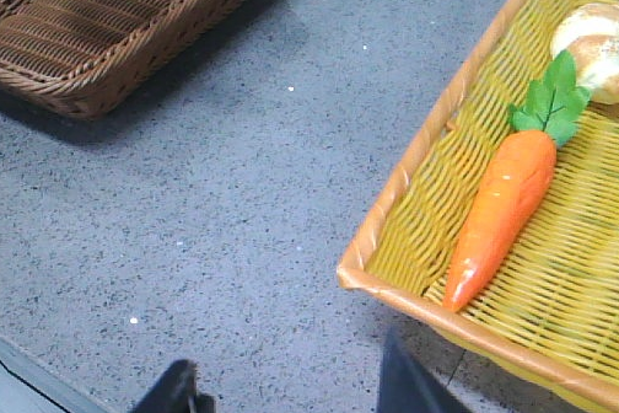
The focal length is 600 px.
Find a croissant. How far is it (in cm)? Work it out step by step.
Pixel: (609, 46)
Endpoints: (613, 4), (613, 103)
Span in the image = 103 − 4 = 99 px
True span ≈ 7.4 cm
Depth = focal length × true span / span in the image = 600 × 7.4 / 99 = 44.8 cm
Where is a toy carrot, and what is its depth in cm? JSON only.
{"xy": [501, 205], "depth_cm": 35.9}
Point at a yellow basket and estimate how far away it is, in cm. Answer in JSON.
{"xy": [419, 138], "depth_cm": 36.3}
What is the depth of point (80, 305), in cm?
37.7
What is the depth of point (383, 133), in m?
0.463
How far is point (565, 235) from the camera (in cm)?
37.9
